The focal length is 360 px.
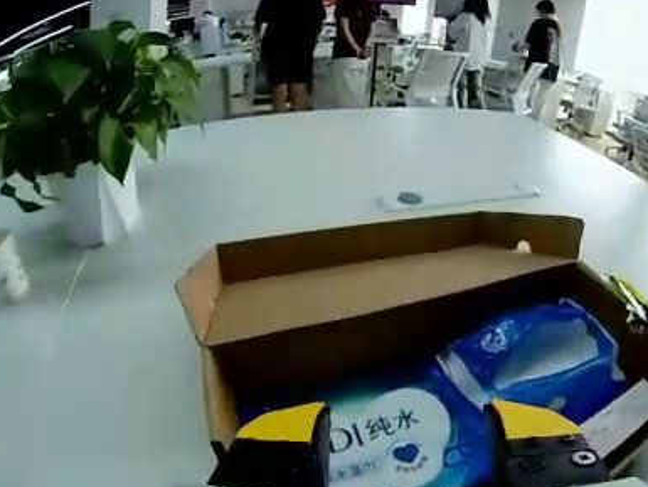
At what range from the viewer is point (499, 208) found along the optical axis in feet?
1.63

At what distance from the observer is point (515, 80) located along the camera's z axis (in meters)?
2.90

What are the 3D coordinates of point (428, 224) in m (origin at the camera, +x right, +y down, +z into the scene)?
(0.114, -0.021, 0.378)

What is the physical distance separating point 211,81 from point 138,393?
3057 millimetres

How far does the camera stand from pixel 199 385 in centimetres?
27.5

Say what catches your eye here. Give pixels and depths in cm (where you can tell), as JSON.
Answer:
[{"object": "white table", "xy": [61, 356]}, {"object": "open shoe box", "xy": [416, 312], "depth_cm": 22.4}]

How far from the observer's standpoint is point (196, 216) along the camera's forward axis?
0.51 m

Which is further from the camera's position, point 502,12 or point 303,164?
point 502,12

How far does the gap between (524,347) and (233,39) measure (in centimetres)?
587.3

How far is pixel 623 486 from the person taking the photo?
4.1 centimetres

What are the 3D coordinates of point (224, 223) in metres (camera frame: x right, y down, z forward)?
(-0.141, -0.028, 0.487)

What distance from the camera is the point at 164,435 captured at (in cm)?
23.3

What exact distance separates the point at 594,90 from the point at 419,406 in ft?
15.99

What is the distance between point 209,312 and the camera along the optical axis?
24.8cm

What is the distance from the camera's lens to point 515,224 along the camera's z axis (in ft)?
1.07

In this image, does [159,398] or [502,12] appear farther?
[502,12]

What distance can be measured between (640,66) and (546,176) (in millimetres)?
4939

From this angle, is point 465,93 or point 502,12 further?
point 502,12
